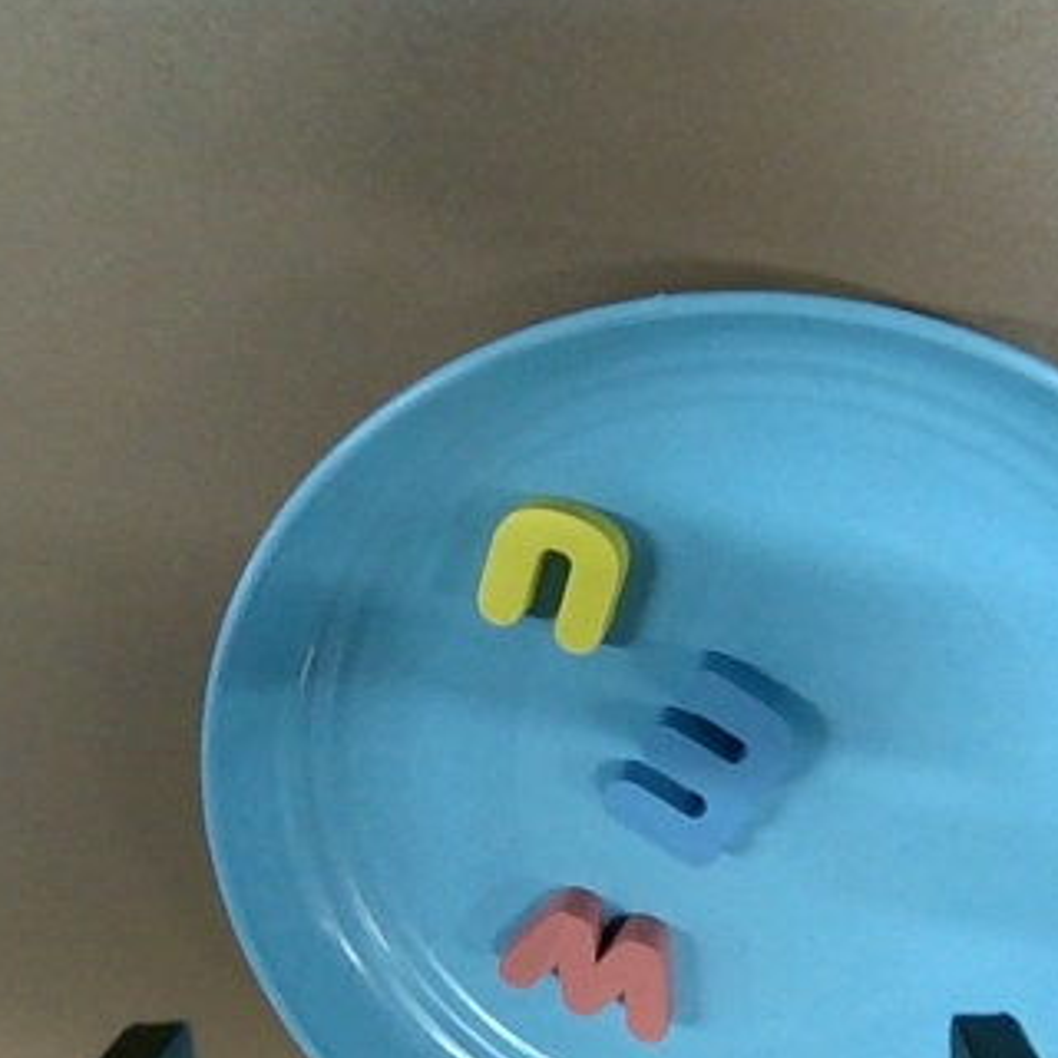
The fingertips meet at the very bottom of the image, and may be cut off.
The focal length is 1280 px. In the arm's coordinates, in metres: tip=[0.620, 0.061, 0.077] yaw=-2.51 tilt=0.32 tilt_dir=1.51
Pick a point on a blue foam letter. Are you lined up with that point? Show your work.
Blue foam letter: at (719, 758)
Spot straight below the gripper: (675, 772)
Offset right in the image: about 0.008 m
Offset up in the image: about 0.003 m
Image right, in the arm's axes = (cos(yaw), sin(yaw)) = (cos(-2.51), sin(-2.51)) = (-0.807, -0.590)
Image up, in the arm's axes = (-sin(yaw), cos(yaw)) = (0.590, -0.807)
Move = offset right * image right + offset up * image up = 0.008 * (-0.807, -0.590) + 0.003 * (0.590, -0.807) = (-0.005, -0.007) m
Goal = tip + move = (0.620, 0.061) + (-0.005, -0.007) = (0.615, 0.054) m
Length of the move = sqrt((-0.005)^2 + (-0.007)^2) = 0.009 m
Lined up (within 0.02 m)? 0.009 < 0.02, so yes
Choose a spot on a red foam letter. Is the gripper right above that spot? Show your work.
Red foam letter: at (593, 957)
Spot straight below the gripper: (675, 772)
Offset right in the image: about -0.017 m
Offset up in the image: about -0.043 m
Image right, in the arm's axes = (cos(yaw), sin(yaw)) = (cos(-2.51), sin(-2.51)) = (-0.807, -0.590)
Image up, in the arm's axes = (-sin(yaw), cos(yaw)) = (0.590, -0.807)
Move = offset right * image right + offset up * image up = -0.017 * (-0.807, -0.590) + (-0.043) * (0.590, -0.807) = (-0.012, 0.045) m
Goal = tip + move = (0.620, 0.061) + (-0.012, 0.045) = (0.608, 0.106) m
Length of the move = sqrt((-0.012)^2 + 0.045^2) = 0.047 m
Lined up (within 0.02 m)? 0.047 >= 0.02, so no
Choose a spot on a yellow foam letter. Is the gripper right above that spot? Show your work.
Yellow foam letter: at (560, 533)
Spot straight below the gripper: (675, 772)
Offset right in the image: about -0.020 m
Offset up in the image: about 0.043 m
Image right, in the arm's axes = (cos(yaw), sin(yaw)) = (cos(-2.51), sin(-2.51)) = (-0.807, -0.590)
Image up, in the arm's axes = (-sin(yaw), cos(yaw)) = (0.590, -0.807)
Move = offset right * image right + offset up * image up = -0.020 * (-0.807, -0.590) + 0.043 * (0.590, -0.807) = (0.042, -0.023) m
Goal = tip + move = (0.620, 0.061) + (0.042, -0.023) = (0.662, 0.038) m
Length of the move = sqrt(0.042^2 + (-0.023)^2) = 0.048 m
Lined up (within 0.02 m)? 0.048 >= 0.02, so no
